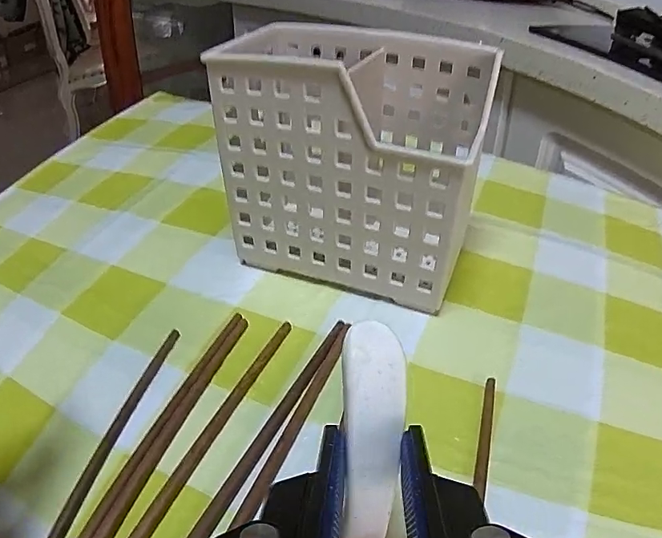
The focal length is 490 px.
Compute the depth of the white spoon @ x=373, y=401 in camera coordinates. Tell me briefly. Maybe 130 mm.
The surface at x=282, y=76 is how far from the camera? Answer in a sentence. That's 237 mm.
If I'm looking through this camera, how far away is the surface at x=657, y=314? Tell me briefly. Around 297 mm.
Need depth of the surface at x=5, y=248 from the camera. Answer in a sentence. It's 374 mm away.
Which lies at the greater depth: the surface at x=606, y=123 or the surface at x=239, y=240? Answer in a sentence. The farther one is the surface at x=606, y=123.
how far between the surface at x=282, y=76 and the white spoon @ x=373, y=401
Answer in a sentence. They're about 174 mm apart.
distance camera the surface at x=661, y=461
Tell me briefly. Depth: 210 mm.
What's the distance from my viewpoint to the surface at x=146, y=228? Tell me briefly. 381 mm, roughly.
